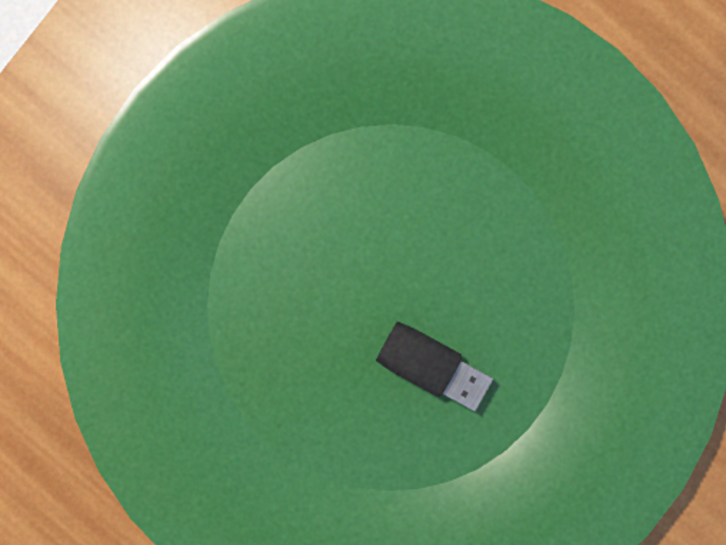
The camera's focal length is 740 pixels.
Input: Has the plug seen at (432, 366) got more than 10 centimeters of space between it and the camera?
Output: Yes
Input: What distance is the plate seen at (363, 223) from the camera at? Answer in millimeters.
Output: It's roughly 242 millimeters from the lens.
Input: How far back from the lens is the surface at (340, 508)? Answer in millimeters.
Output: Depth: 240 millimeters.
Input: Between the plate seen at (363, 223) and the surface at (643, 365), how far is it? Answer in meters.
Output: I'd say 0.099 meters.
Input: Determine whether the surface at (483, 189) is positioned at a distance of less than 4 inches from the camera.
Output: No
